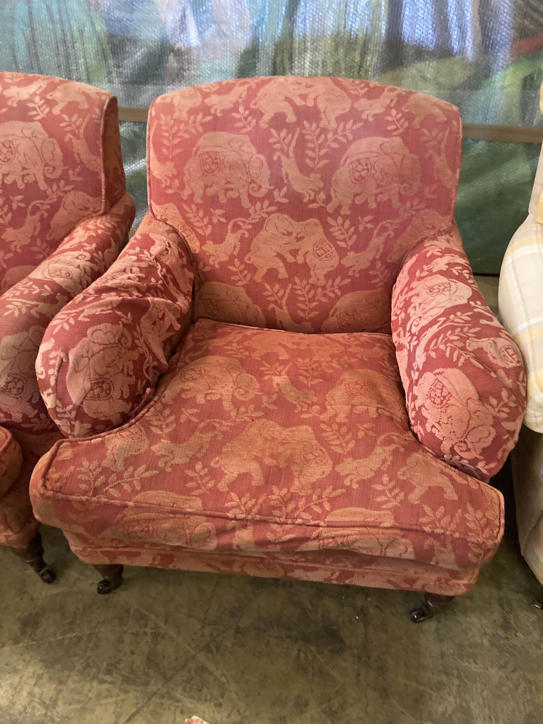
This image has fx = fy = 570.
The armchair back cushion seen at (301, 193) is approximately 0.617 m in width.
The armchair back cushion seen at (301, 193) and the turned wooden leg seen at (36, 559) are 0.880 m apart.
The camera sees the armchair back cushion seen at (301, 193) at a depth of 1.147 m.
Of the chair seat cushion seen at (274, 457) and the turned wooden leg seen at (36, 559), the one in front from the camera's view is the chair seat cushion.
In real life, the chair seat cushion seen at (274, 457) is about 0.692 m long.
